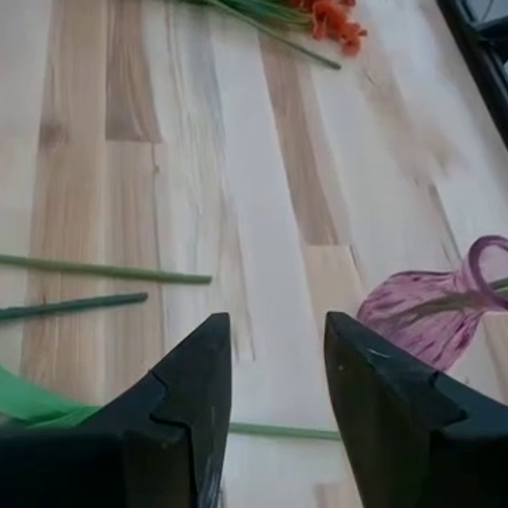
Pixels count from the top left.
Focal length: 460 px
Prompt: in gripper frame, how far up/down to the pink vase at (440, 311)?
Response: down by 5.0 cm

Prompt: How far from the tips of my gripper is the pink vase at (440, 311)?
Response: 15.1 cm

